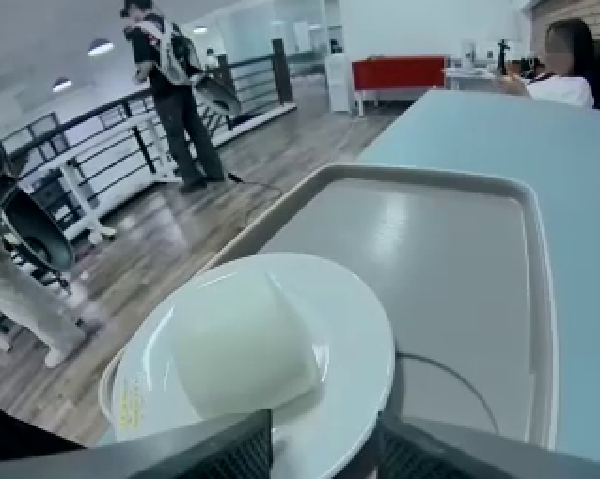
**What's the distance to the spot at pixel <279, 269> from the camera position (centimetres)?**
15.4 cm or so.

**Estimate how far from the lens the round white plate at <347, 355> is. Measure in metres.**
Roughly 0.115 m.

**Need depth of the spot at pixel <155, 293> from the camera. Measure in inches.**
60.0 in from the camera.

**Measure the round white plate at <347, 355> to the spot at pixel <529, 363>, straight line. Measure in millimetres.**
roughly 99 mm

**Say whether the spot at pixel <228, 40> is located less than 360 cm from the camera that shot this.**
nope

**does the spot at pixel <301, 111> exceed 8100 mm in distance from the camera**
nope

